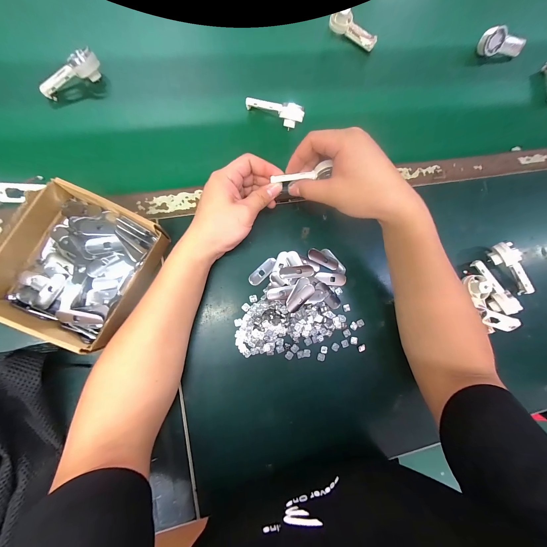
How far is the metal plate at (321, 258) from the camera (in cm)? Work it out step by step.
Opposite edges: (307, 252), (338, 266)
Physical size ≈ 5.3 cm
Size in the image = √((338 − 307)² + (266 − 252)²) = 34 px
Focal length ≈ 240 px
Depth = focal length × physical size ÷ size in the image = 240 × 5.3 ÷ 34 = 37.4 cm
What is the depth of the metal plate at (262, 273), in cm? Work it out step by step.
Opposite edges: (249, 283), (275, 259)
Physical size ≈ 5.2 cm
Size in the image = √((275 − 249)² + (283 − 259)²) = 35 px
Depth = focal length × physical size ÷ size in the image = 240 × 5.2 ÷ 35 = 35.7 cm
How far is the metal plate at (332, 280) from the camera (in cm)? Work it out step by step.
Opposite edges: (314, 276), (346, 279)
Physical size ≈ 4.9 cm
Size in the image = √((346 − 314)² + (279 − 276)²) = 32 px
Depth = focal length × physical size ÷ size in the image = 240 × 4.9 ÷ 32 = 36.8 cm
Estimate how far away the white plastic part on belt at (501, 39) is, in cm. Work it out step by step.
Opposite edges: (478, 42), (526, 42)
Physical size ≈ 8.7 cm
Size in the image = 526 − 478 = 48 px
Depth = focal length × physical size ÷ size in the image = 240 × 8.7 ÷ 48 = 43.5 cm
